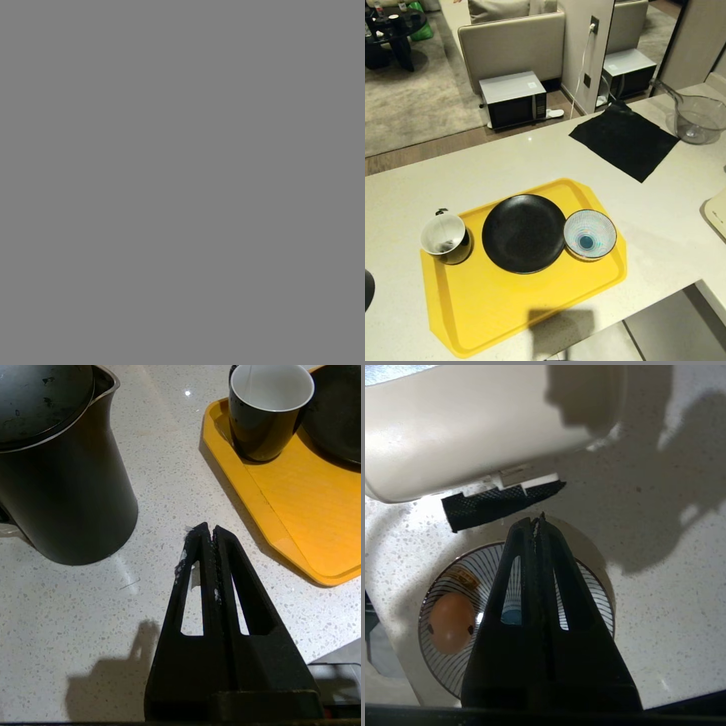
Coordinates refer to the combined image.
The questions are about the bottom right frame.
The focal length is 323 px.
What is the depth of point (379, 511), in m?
0.30
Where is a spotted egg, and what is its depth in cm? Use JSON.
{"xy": [451, 623], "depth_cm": 28.3}
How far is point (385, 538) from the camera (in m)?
0.30
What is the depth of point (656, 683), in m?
0.34
